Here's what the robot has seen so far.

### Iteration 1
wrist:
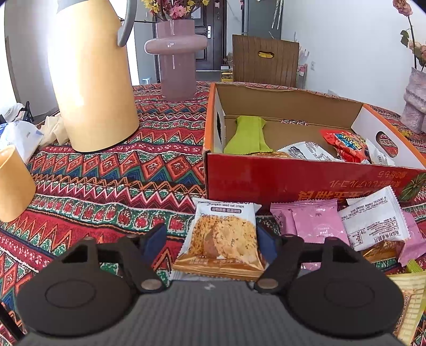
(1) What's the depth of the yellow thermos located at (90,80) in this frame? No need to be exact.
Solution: ~219mm
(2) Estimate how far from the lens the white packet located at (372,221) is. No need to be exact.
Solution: ~134mm
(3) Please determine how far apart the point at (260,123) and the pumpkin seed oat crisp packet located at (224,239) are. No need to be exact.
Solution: ~208mm
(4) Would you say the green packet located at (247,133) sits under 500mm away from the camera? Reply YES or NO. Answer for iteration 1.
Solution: YES

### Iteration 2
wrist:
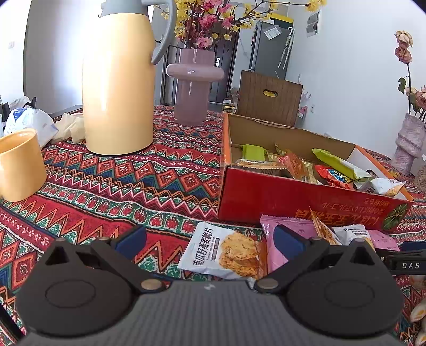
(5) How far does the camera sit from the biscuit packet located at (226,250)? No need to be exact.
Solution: ~173mm
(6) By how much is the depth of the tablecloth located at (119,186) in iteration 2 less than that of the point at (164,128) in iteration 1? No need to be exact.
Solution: 88mm
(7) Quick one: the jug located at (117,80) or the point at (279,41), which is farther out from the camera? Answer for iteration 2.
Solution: the point at (279,41)

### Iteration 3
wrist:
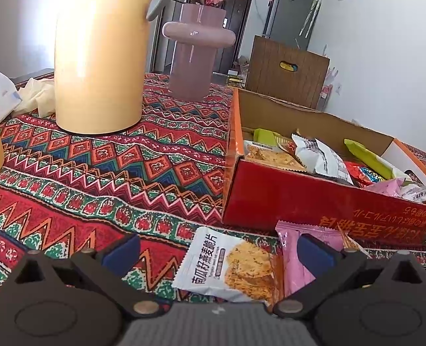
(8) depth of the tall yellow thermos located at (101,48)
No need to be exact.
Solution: ~245mm
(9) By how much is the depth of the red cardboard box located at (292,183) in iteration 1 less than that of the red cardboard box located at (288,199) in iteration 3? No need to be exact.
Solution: 27mm
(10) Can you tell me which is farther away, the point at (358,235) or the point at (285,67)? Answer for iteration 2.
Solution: the point at (285,67)

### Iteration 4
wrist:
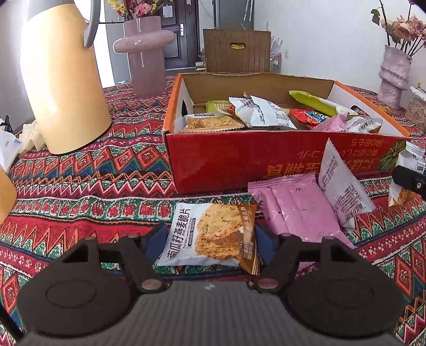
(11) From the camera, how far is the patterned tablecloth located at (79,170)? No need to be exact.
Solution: ~232mm
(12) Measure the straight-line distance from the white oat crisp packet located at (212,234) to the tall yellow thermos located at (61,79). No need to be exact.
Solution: ~290mm
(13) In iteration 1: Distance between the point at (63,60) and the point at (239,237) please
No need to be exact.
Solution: ~312mm
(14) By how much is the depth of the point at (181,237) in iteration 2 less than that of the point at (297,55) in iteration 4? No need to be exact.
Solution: 1171mm
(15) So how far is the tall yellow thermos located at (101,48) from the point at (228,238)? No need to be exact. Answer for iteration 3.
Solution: ~255mm
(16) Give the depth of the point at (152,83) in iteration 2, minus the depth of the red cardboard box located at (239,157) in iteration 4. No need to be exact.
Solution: 142mm
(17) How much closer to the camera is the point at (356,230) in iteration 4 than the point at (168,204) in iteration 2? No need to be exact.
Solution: 81mm
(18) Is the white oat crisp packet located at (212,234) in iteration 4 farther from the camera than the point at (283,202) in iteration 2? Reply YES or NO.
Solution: NO
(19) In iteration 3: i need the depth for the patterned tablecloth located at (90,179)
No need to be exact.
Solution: ~231mm
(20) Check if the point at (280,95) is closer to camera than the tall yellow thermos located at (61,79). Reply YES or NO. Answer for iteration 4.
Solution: NO
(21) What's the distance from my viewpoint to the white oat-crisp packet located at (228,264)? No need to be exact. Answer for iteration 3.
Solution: ~165mm
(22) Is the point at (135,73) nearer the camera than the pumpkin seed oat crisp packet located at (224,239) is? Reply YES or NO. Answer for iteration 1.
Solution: NO
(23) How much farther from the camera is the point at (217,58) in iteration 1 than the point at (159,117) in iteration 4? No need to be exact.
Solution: 3604mm
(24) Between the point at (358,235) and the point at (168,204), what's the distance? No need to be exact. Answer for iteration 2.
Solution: ~233mm
